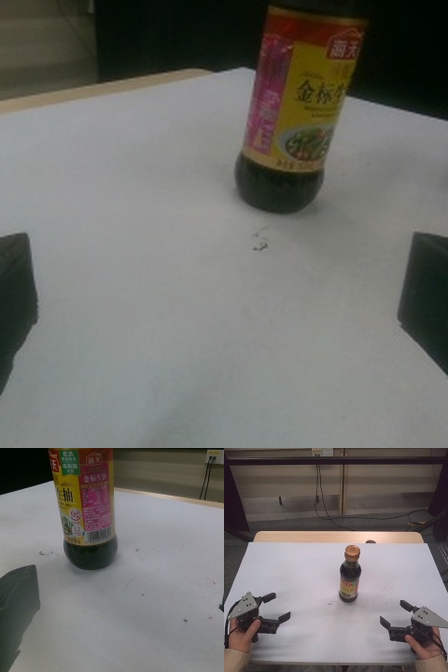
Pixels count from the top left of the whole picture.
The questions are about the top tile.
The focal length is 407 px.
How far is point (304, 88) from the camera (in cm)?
25.3
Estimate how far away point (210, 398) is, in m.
0.169
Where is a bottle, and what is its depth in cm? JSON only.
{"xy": [295, 113], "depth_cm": 26.2}
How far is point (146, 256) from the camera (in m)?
0.244
